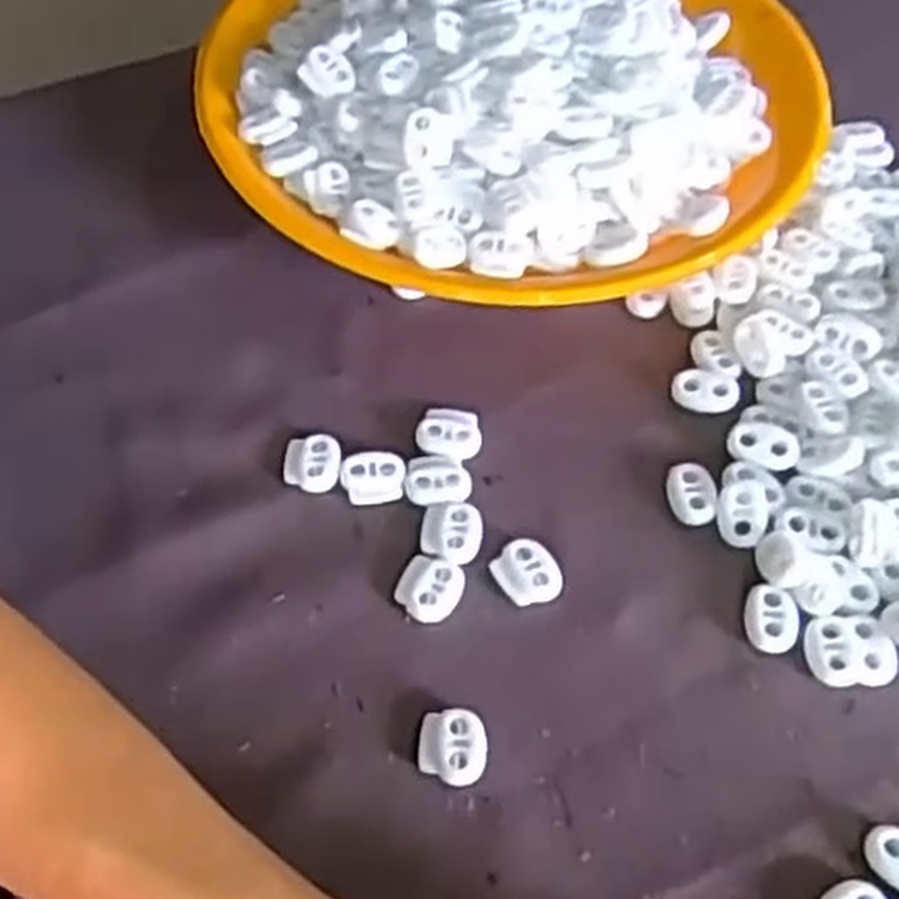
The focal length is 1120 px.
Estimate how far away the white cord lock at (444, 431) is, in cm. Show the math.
Edges: (414, 435), (482, 435)
True size ~ 2.4 cm
Apparent size = 482 - 414 = 68 px
Depth = focal length * true size / apparent size = 1120 * 2.4 / 68 = 39.5 cm
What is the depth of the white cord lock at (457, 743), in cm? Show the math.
Edges: (456, 707), (456, 788)
True size ~ 2.3 cm
Apparent size = 788 - 707 = 81 px
Depth = focal length * true size / apparent size = 1120 * 2.3 / 81 = 31.8 cm
